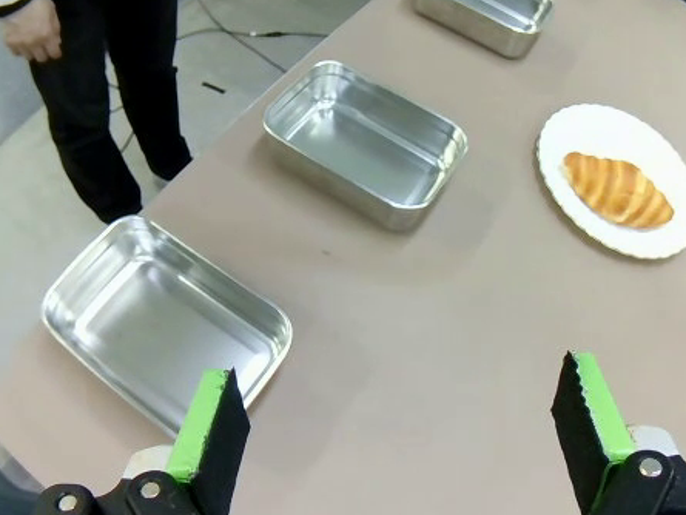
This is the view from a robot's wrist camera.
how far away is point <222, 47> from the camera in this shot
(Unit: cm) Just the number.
190.9
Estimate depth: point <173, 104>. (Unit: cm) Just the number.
132.2
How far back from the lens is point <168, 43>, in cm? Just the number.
112.8
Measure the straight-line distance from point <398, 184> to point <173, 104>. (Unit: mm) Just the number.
948
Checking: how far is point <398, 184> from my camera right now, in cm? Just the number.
56.6
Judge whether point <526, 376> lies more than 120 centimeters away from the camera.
nope
